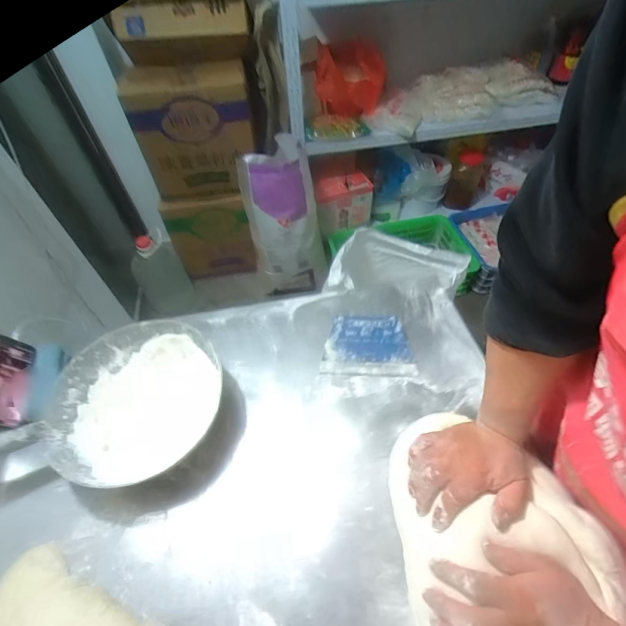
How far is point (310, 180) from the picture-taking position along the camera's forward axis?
1.385m

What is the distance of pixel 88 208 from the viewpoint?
1.601 meters

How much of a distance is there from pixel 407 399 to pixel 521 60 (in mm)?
1652

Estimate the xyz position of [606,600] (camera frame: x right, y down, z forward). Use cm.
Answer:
(30.3, 29.6, 37.1)

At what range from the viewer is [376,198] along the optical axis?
5.782 ft

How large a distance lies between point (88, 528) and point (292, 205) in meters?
1.152

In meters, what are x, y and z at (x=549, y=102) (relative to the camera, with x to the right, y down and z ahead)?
(1.032, -0.917, 1.564)

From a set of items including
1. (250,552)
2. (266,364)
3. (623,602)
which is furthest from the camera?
(266,364)

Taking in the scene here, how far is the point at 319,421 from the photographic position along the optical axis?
57.8cm

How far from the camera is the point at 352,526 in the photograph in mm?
485

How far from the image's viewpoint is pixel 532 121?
160.8 cm

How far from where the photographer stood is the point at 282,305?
2.356ft

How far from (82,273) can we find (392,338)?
27.93 inches

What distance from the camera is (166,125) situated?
124.0 cm

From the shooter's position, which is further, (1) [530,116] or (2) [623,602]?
(1) [530,116]

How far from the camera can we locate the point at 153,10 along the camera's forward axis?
1.089 metres

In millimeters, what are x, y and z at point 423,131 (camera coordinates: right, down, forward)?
(460, -753, 1491)

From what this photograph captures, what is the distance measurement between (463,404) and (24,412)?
696mm

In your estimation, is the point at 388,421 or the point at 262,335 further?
the point at 262,335

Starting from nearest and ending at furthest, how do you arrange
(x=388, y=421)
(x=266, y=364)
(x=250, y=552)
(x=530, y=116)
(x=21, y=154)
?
(x=250, y=552) < (x=388, y=421) < (x=266, y=364) < (x=21, y=154) < (x=530, y=116)

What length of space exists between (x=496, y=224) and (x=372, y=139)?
74.7cm

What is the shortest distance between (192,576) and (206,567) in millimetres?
19
